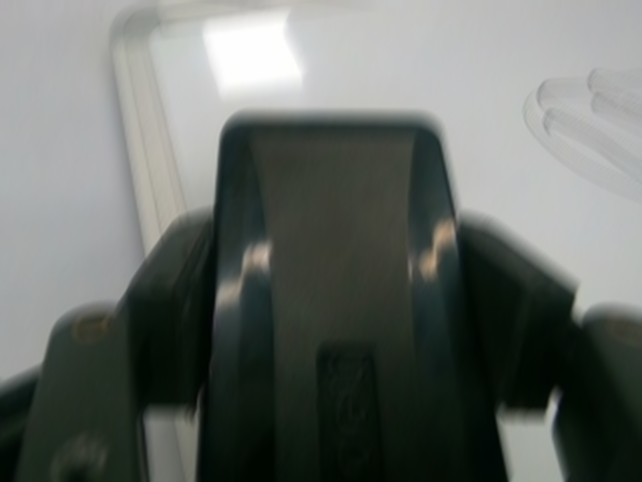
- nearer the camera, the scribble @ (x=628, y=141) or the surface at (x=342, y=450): the surface at (x=342, y=450)
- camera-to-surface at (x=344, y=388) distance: 0.073 m
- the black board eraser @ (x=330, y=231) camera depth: 0.086 m
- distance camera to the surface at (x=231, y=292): 0.079 m
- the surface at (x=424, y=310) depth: 0.080 m
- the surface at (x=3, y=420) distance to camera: 0.059 m
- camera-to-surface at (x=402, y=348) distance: 0.077 m
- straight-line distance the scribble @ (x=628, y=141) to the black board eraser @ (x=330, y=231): 0.185 m
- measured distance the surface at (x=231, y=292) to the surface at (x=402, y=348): 0.032 m
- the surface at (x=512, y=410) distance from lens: 0.075 m
